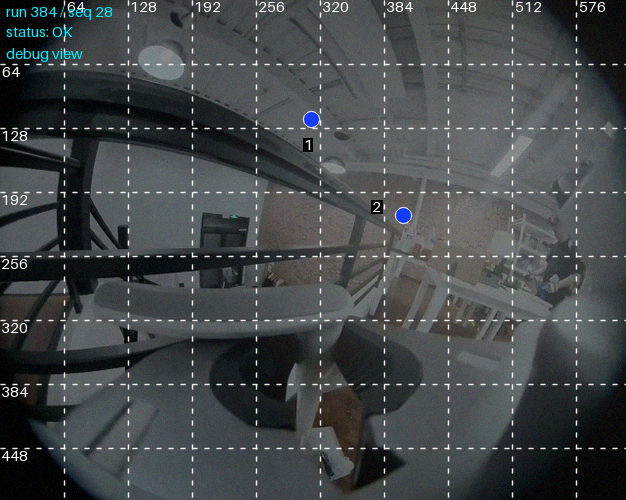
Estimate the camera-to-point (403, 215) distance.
around 3.17 m

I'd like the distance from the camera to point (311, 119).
around 2.75 m

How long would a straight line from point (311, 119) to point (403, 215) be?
around 3.07 m

